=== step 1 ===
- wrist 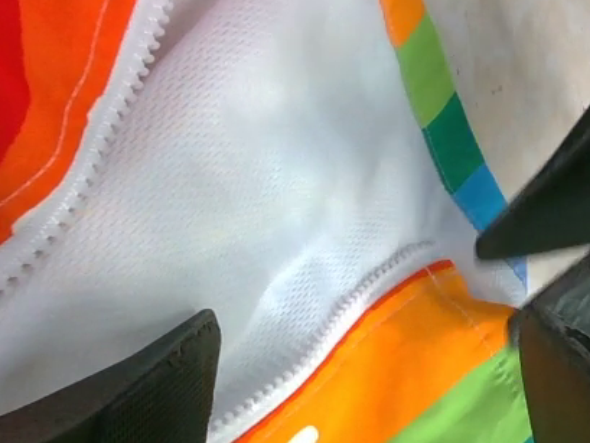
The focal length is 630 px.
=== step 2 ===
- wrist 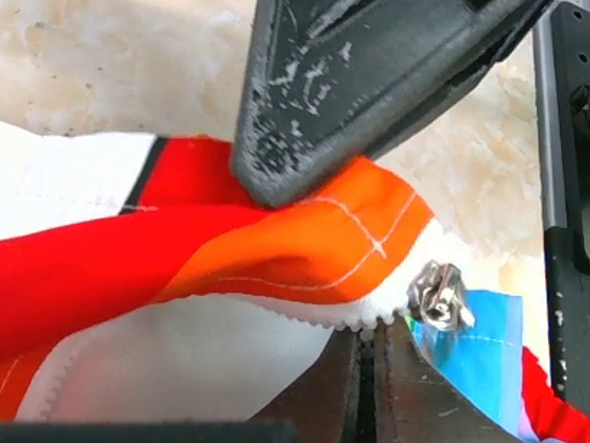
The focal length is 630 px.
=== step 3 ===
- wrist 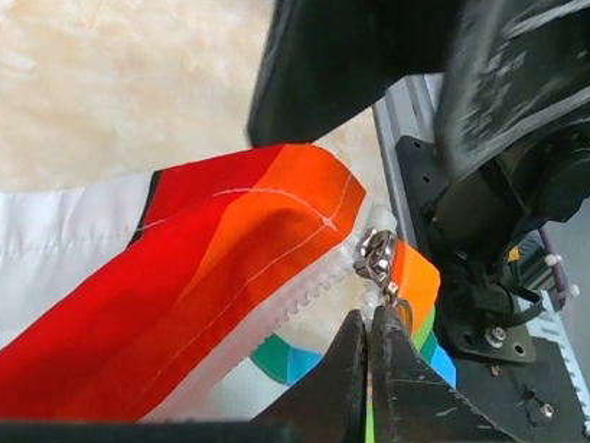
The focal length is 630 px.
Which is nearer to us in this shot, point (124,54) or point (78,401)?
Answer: Point (124,54) and point (78,401) differ in depth, and the closer of them is point (78,401).
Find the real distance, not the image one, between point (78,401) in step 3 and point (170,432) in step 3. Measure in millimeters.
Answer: The distance from point (78,401) in step 3 to point (170,432) in step 3 is 120 mm.
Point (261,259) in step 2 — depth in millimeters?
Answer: The distance from the camera to point (261,259) in step 2 is 122 mm.
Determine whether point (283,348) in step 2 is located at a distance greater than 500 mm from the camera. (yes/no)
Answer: no
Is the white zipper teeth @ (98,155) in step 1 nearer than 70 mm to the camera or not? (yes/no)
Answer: no
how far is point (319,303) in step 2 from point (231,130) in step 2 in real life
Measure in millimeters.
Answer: The segment joining point (231,130) in step 2 and point (319,303) in step 2 has a length of 158 mm.
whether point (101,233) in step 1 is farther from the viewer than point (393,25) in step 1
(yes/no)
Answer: no
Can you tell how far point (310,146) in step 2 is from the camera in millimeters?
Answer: Point (310,146) in step 2 has a depth from the camera of 121 mm.
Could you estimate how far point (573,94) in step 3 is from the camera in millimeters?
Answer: Judging by eye, point (573,94) in step 3 is 155 mm from the camera.
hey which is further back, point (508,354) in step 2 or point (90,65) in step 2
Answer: Of point (508,354) in step 2 and point (90,65) in step 2, the one sitting further away is point (90,65) in step 2.
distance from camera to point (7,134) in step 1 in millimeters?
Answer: The depth of point (7,134) in step 1 is 125 mm.
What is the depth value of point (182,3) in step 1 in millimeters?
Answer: The estimated depth of point (182,3) in step 1 from the camera is 151 mm.
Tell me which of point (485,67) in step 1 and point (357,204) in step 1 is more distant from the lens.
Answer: Of the two, point (485,67) in step 1 and point (357,204) in step 1, the farther is point (485,67) in step 1.
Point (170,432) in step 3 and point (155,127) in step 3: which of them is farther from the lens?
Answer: Ranking point (170,432) in step 3 and point (155,127) in step 3 by depth, the farther comes out as point (155,127) in step 3.
